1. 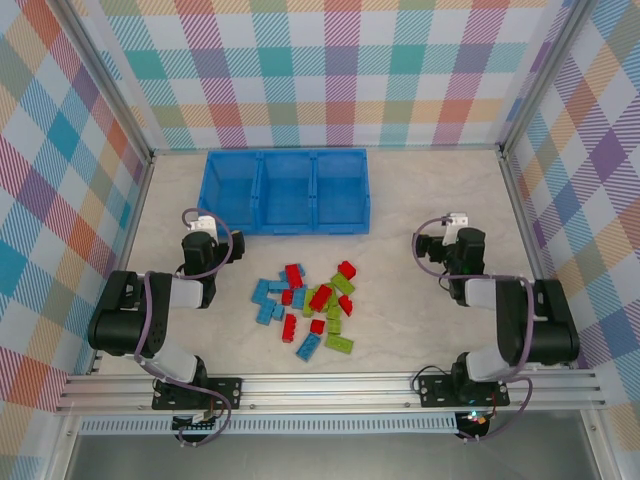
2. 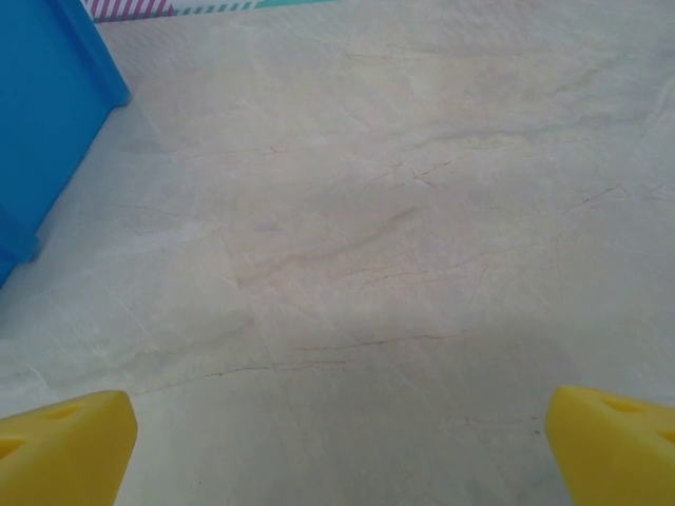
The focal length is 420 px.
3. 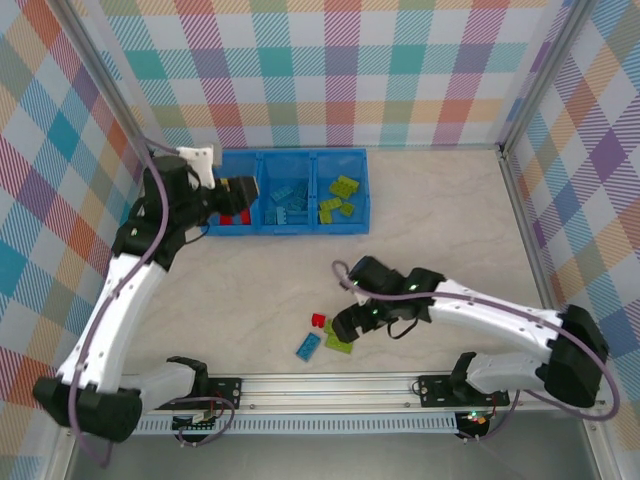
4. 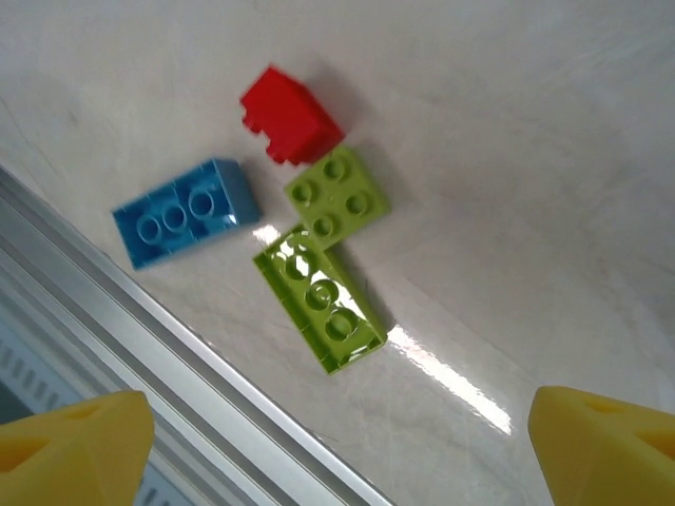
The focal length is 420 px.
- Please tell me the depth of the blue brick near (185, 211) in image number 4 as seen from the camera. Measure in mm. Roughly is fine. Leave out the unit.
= 185
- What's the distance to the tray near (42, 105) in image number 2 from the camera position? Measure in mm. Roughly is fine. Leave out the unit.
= 229
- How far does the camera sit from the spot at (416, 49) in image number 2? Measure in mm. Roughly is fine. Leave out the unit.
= 299
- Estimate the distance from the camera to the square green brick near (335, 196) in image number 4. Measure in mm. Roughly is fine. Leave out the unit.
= 165
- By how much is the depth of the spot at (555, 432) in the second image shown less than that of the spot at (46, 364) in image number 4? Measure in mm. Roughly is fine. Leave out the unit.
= 170
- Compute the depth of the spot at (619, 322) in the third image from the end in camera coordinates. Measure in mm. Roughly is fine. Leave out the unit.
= 165
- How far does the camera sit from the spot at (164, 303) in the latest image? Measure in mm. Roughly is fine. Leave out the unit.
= 224
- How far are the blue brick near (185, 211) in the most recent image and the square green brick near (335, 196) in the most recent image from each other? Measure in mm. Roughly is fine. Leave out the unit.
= 70
